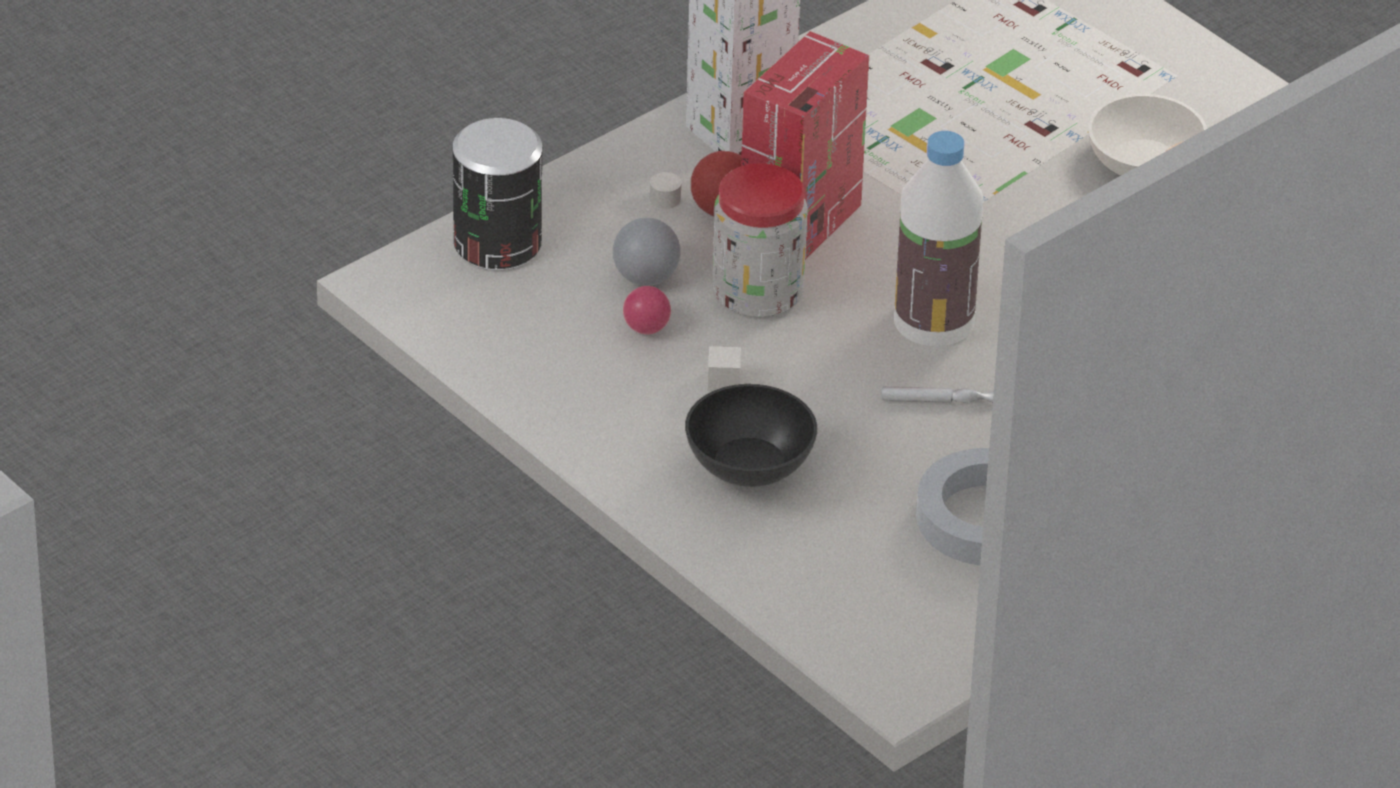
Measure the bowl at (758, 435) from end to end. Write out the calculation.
Physical size ≈ 10.4 cm
Opposite edges: (686, 435), (816, 435)
Apparent size = 816 − 686 = 130 px
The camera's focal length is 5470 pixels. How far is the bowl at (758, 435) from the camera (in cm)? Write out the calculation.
Distance from the camera = focal length × physical size / apparent size = 5470 × 10.4 / 130 = 437.6 cm
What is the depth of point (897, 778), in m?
4.990
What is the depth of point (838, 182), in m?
4.585
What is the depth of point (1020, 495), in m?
3.884
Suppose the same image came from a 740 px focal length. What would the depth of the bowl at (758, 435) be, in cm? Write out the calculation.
Distance from the camera = focal length × physical size / apparent size = 740 × 10.4 / 130 = 59.2 cm
